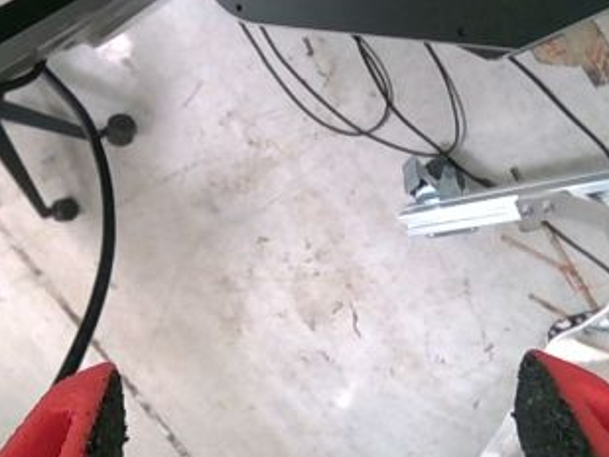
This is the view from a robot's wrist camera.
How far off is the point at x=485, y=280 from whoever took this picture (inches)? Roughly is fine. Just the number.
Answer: 55
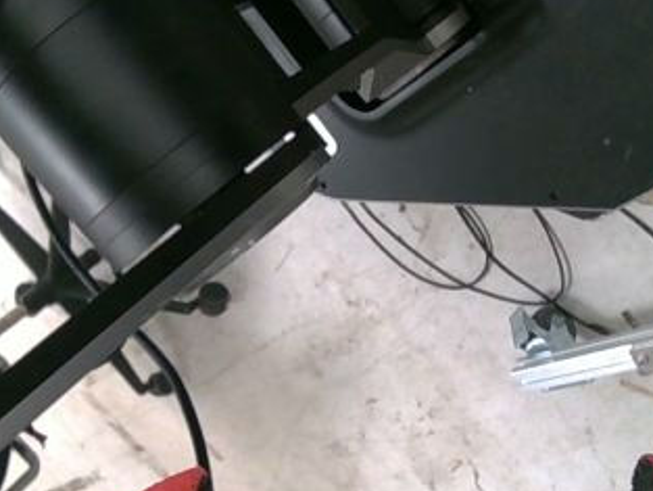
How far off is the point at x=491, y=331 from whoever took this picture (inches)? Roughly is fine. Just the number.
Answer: 54
